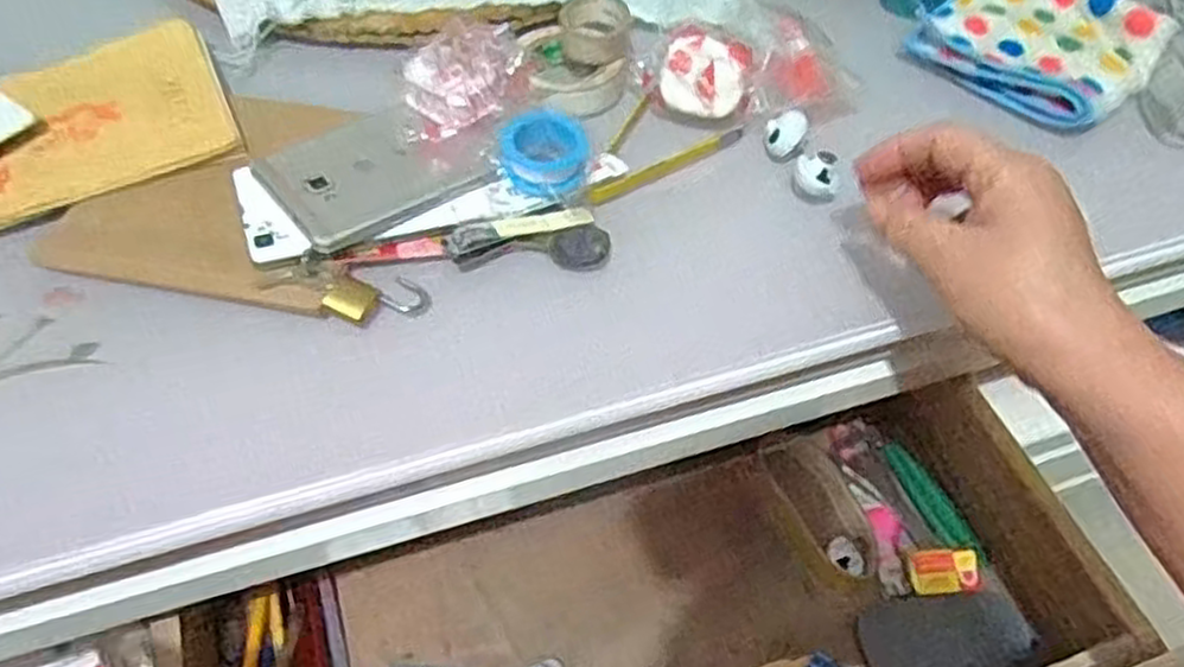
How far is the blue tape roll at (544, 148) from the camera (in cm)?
43.2
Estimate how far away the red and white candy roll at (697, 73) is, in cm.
47.9
